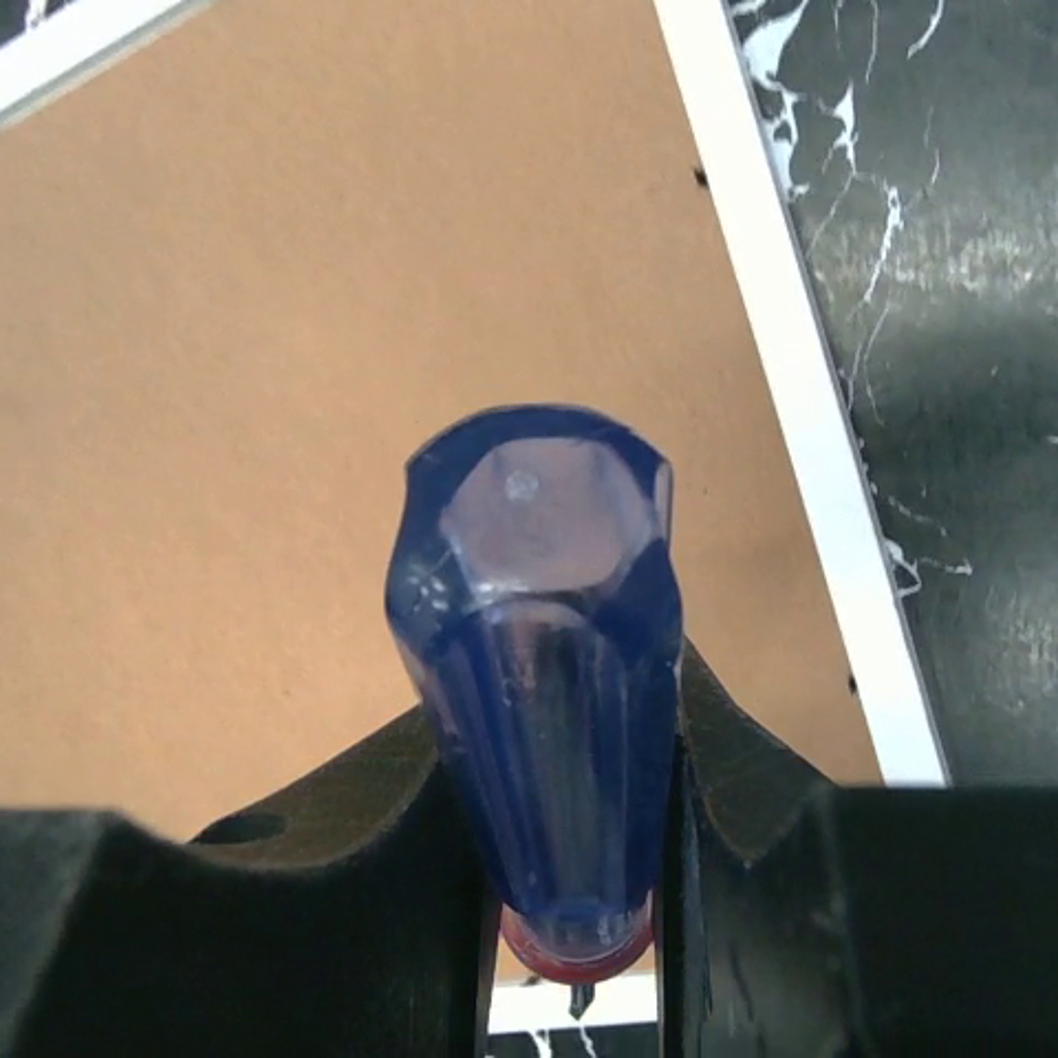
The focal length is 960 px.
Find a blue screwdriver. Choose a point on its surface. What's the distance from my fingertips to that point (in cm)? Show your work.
Where the fingertips would meet: pixel (581, 652), depth ≈ 14.9 cm
Blue screwdriver: pixel (530, 585), depth ≈ 6.9 cm
Forward = object depth - fingertip depth = 6.9 - 14.9 = -8.0 cm
Right of the fingertips ≈ 0.1 cm
Down from the fingertips ≈ -1.4 cm
Total distance = √(forward² + right² + down²) = √((-8.0)² + 0.1² + (-1.4)²) = 8.1 cm
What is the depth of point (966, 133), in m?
0.224
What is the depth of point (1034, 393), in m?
0.231
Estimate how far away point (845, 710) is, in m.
0.251
